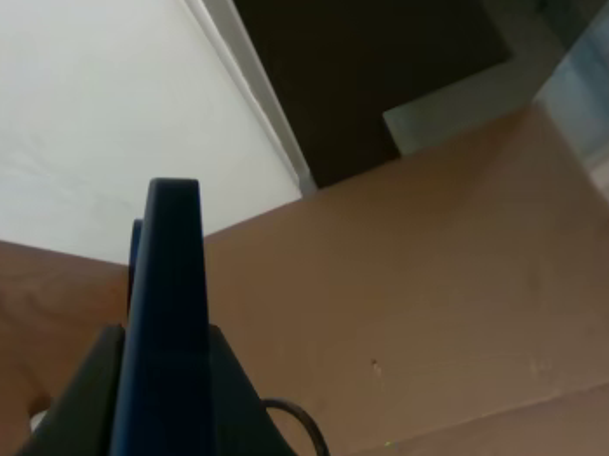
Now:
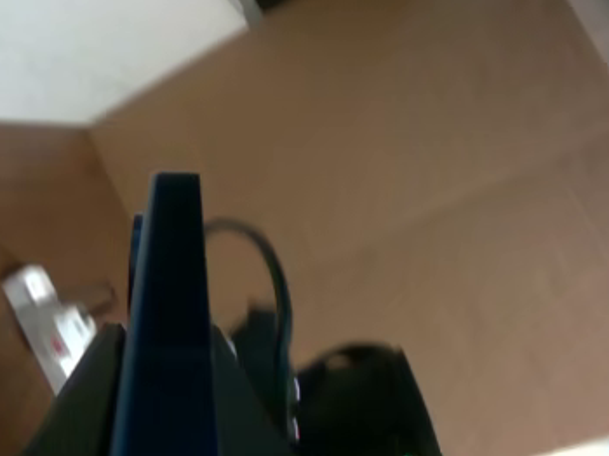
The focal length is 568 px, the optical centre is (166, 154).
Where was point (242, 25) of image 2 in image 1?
[297, 197]
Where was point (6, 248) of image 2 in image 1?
[39, 380]
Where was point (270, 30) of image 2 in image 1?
[323, 204]
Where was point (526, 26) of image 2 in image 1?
[579, 243]
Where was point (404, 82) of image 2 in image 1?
[452, 278]
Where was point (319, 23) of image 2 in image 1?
[371, 206]
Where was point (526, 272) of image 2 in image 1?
out of view
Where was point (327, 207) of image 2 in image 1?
[364, 395]
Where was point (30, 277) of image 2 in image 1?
hidden
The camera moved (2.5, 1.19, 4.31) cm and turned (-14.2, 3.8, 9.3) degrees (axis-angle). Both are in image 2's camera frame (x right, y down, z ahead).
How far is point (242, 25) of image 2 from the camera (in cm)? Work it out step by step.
In image 1: (297, 197)
Lens distortion: small
Corrected for the turn = (297, 197) rotated by (14.2, -3.8, -9.3) degrees = (253, 37)
Disparity in y = 37 - 25 = 12 px
Pixels from centre = 37 - 154 = -117 px
Depth = (focal length · move down - pixels from centre · move ahead) / disparity = (568 · 1.19 - (-117) · 4.31) / 12 = (675.92 - (-504.27)) / 12 = 1180.19 / 12 = 98.3 cm
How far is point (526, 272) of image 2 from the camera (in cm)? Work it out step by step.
In image 1: out of view, so can't triangulate
Estimated depth ≈ 84.1 cm
